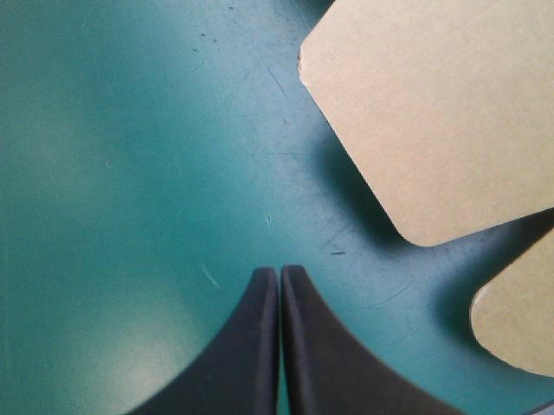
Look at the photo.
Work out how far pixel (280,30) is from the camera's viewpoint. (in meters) 0.310 m
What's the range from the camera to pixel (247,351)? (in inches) 3.0 in
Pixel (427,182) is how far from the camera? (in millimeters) 196 mm
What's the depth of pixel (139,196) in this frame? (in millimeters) 293 mm
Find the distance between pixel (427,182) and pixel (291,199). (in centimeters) 10.5 cm
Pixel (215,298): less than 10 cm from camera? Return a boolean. false
